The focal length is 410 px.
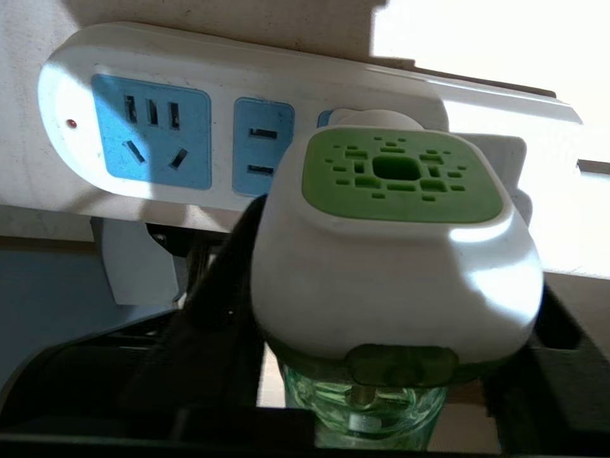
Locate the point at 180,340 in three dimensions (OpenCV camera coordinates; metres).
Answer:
(-0.024, 0.021, 0.080)

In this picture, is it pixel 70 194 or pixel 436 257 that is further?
pixel 70 194

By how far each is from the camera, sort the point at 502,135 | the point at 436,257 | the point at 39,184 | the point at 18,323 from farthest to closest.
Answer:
the point at 18,323
the point at 39,184
the point at 502,135
the point at 436,257

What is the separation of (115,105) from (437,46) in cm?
10.3

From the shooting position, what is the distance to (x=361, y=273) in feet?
0.220

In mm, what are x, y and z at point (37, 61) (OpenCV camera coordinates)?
(-95, -60, 152)

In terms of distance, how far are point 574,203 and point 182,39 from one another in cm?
15.7

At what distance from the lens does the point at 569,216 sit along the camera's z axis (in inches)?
6.28

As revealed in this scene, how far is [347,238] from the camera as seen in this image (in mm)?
68

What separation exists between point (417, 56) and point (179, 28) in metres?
0.080

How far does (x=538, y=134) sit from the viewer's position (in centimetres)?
12.7

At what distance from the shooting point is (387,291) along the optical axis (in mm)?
67

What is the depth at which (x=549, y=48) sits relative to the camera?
0.416 ft

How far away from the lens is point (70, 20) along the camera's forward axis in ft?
0.466

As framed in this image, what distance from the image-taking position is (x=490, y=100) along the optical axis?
0.413ft

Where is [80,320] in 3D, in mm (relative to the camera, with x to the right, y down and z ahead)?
(-559, 230, 1056)

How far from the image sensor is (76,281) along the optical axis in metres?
1.136

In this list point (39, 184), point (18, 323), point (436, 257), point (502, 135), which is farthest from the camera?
point (18, 323)

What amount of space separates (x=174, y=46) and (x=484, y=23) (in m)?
0.096

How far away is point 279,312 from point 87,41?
0.101m

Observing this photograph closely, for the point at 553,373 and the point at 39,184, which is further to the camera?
the point at 39,184

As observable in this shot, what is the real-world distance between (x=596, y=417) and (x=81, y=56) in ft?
0.485

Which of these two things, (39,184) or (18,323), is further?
(18,323)
